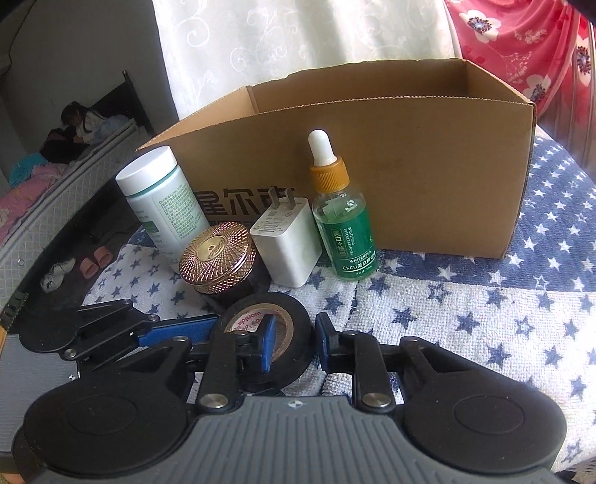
Prompt: Distance to the floor at (74, 261) exceeds distance to the open cardboard box at (428, 179) by how much? (in millimetres)
Response: Approximately 1257 millimetres

Prompt: What's the 3D distance the floor at (74, 261) to the open cardboard box at (428, 179)? (in millimetres)
Response: Approximately 1980 millimetres

Prompt: Where along the depth axis is the spot at (421, 119), counting from the camera? (in millimetres)
Response: Approximately 118 millimetres

